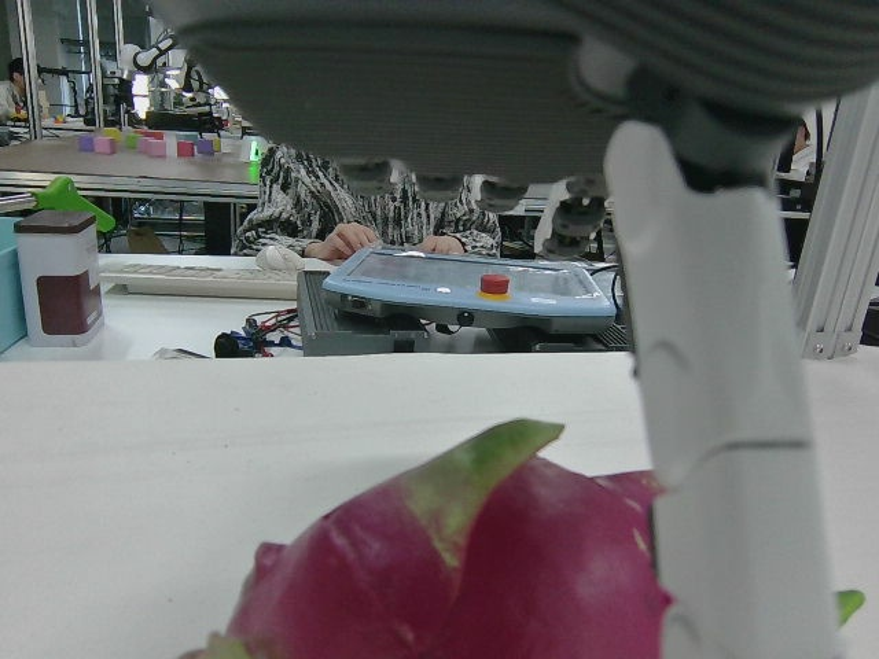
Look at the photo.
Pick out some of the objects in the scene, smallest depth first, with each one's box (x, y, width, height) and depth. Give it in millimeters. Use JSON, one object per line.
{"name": "pink dragon fruit", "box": [190, 420, 480, 239], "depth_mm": 148}
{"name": "teal box", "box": [0, 217, 26, 136], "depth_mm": 654}
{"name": "white keyboard", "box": [100, 264, 197, 37], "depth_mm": 914}
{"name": "white computer mouse", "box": [255, 246, 50, 26], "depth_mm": 1067}

